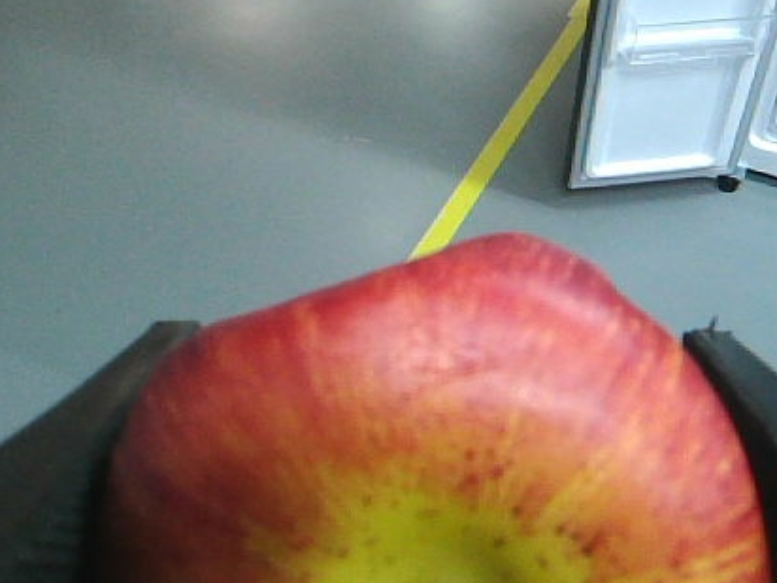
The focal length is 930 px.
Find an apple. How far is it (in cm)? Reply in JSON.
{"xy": [451, 446], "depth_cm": 8.4}
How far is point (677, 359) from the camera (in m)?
0.097
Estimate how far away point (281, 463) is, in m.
0.084
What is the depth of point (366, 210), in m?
1.919
